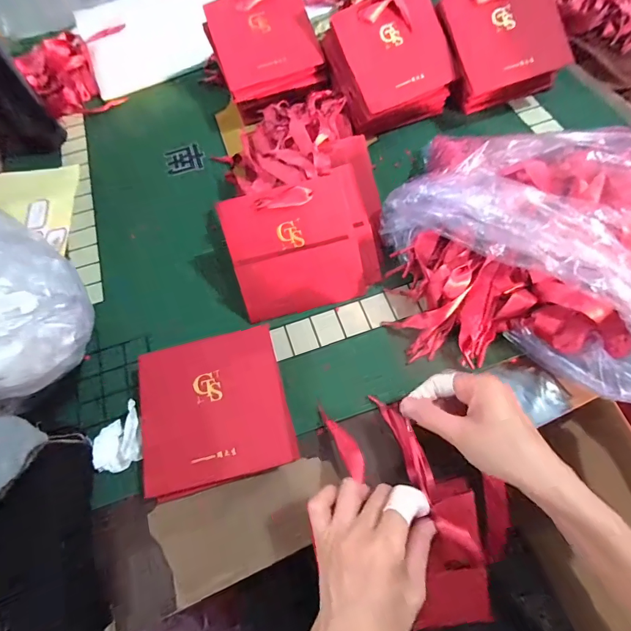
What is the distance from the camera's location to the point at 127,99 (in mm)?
610

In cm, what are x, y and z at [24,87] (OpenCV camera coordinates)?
(-39.9, -31.3, 52.0)

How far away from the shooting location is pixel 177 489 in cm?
35.3

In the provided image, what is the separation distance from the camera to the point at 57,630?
0.364 metres

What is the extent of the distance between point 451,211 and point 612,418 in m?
0.277

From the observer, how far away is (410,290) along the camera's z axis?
1.449ft

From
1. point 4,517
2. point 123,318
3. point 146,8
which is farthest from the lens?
point 146,8

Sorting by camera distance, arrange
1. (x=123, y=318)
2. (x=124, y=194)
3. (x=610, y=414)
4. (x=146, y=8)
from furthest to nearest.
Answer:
(x=146, y=8)
(x=124, y=194)
(x=123, y=318)
(x=610, y=414)

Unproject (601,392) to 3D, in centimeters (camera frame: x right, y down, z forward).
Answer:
(27.2, 7.3, 35.9)

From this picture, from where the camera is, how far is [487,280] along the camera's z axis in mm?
385

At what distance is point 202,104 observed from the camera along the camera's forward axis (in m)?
0.651

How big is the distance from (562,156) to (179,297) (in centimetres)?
48.3

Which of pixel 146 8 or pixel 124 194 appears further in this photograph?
pixel 146 8

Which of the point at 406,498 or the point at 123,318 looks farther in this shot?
the point at 123,318

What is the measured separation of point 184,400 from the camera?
38.0cm

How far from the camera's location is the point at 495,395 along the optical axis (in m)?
0.308

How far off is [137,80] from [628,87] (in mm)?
813

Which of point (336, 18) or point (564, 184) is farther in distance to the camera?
point (336, 18)

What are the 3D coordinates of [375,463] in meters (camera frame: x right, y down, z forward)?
(0.060, 0.149, 0.380)

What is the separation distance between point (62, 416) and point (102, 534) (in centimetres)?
13.8

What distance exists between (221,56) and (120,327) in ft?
1.304

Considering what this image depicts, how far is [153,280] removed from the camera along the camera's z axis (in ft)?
1.711

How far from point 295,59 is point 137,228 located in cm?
32.6
